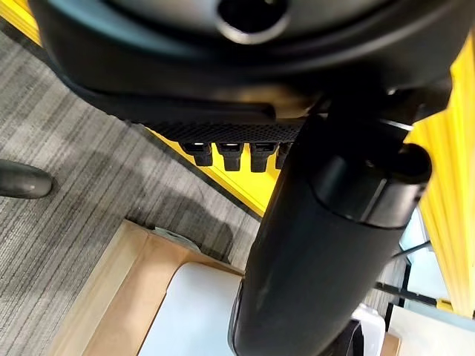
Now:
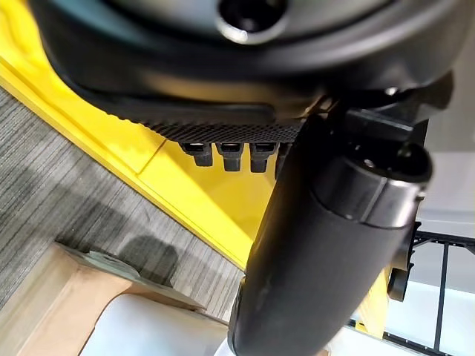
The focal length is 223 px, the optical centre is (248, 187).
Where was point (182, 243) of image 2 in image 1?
[235, 221]
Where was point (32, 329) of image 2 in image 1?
[112, 294]
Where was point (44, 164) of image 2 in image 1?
[109, 147]
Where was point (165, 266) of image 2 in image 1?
[222, 243]
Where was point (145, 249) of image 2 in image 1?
[203, 226]
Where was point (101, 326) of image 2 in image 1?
[172, 292]
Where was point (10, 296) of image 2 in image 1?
[93, 268]
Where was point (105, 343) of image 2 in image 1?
[176, 307]
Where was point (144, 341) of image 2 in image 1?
[213, 303]
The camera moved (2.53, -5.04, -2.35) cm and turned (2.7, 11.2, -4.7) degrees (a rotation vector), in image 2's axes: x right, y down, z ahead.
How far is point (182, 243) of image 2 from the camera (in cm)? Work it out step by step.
Match in image 1: (235, 221)
Lens distortion: small
With the camera's turn undone = (235, 221) rotated by (-2.7, -11.2, 4.7) degrees = (187, 230)
Disparity in y = 230 - 243 = -13 px
Pixels from centre = 230 - 187 = 43 px
Depth = (focal length · move down - pixels from centre · move ahead) / disparity = (223 · (-5.04) - 43 · (-2.35)) / (-13) = (-1123.92 - (-101.05)) / (-13) = -1022.87 / (-13) = 78.7 cm
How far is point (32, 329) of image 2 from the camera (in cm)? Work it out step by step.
Match in image 1: (112, 294)
Lens distortion: too large to triangulate
Depth ≈ 36.9 cm
